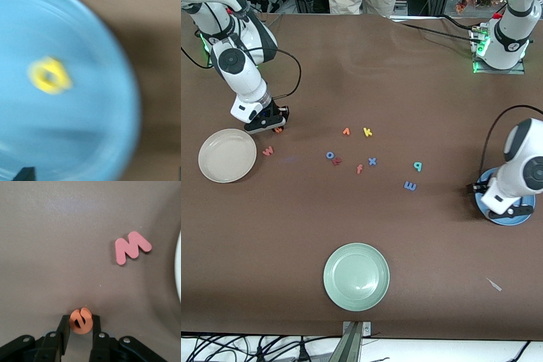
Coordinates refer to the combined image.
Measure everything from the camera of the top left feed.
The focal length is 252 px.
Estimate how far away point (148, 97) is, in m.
0.203
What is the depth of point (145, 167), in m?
0.224
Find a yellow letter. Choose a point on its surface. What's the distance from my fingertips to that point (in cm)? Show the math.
Where the fingertips would meet: at (108, 172), depth: about 16.4 cm
Yellow letter: at (50, 76), depth: about 19.3 cm
Ahead = object depth - fingertip depth = 19.3 - 16.4 = 2.9 cm
Right of the fingertips: about -4.6 cm
Down from the fingertips: about -6.4 cm
Straight-line distance = sqrt(ahead^2 + right^2 + down^2) = sqrt(2.9^2 + (-4.6)^2 + (-6.4)^2) = 8.4 cm
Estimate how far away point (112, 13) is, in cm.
18.5
